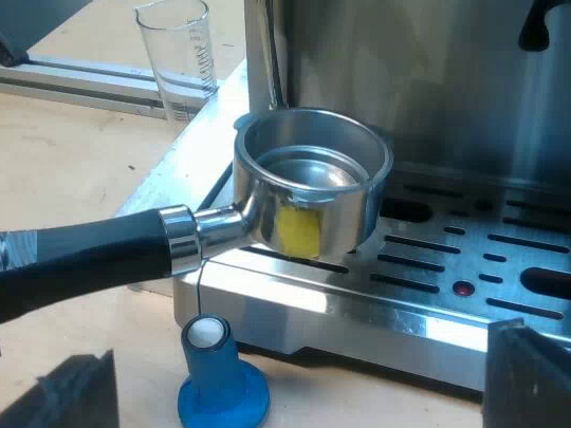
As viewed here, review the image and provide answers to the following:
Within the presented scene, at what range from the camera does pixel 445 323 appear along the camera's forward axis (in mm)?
321

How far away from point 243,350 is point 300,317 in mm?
59

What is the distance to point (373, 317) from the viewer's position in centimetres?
32.9

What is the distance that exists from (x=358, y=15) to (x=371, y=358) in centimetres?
18.8

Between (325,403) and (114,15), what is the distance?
0.556m

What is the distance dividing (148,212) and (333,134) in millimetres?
82

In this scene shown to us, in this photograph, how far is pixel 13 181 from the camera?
0.529 meters

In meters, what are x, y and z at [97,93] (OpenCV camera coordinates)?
(-0.171, -0.109, 0.595)

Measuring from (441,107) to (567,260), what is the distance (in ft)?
0.364

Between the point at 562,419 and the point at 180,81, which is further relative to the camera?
the point at 180,81

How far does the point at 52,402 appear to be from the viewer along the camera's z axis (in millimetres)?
84

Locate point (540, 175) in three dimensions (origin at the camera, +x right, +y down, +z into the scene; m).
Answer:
(0.151, -0.022, 0.386)

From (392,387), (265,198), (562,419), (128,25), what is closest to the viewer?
(562,419)

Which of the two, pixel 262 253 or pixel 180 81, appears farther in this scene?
pixel 180 81

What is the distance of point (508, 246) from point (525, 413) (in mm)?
279

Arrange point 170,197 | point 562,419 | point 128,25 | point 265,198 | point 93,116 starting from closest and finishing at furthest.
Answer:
point 562,419 < point 265,198 < point 170,197 < point 93,116 < point 128,25

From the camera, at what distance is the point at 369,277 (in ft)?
1.135

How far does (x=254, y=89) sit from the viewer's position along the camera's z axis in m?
0.423

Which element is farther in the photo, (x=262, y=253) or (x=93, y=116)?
(x=93, y=116)

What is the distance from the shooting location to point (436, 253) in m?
0.356

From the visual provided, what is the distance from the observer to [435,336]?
1.044 feet

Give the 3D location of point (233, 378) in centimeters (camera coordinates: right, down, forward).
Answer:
(-2.7, 8.4, 32.5)

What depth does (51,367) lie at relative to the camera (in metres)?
0.389
